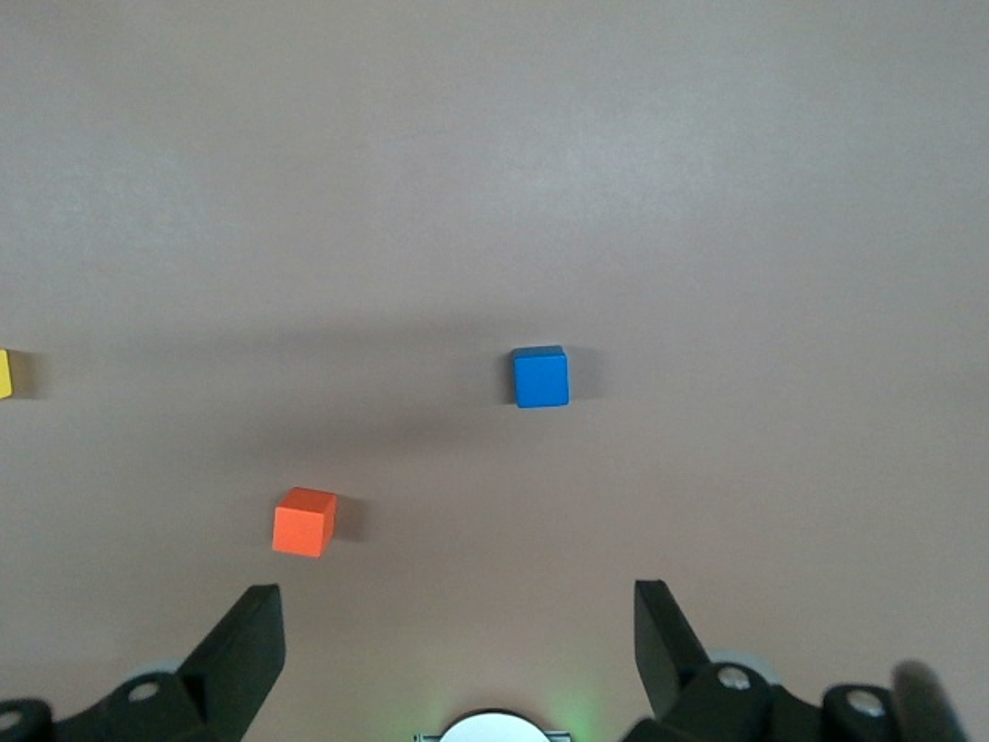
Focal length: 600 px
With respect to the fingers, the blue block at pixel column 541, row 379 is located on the right.
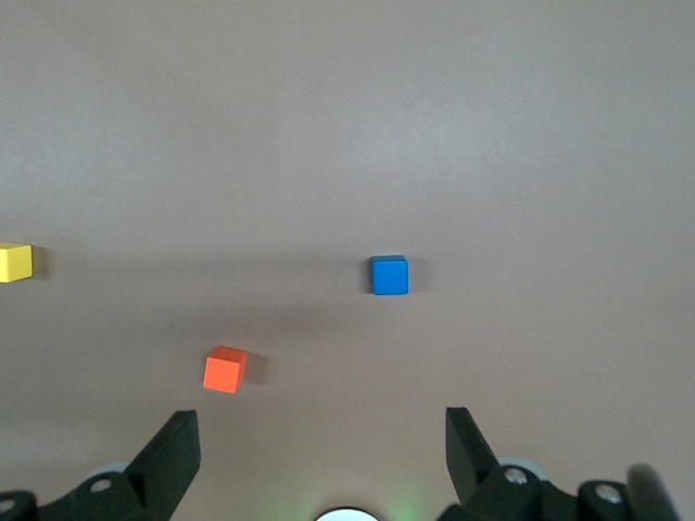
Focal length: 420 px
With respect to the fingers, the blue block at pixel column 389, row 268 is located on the right.
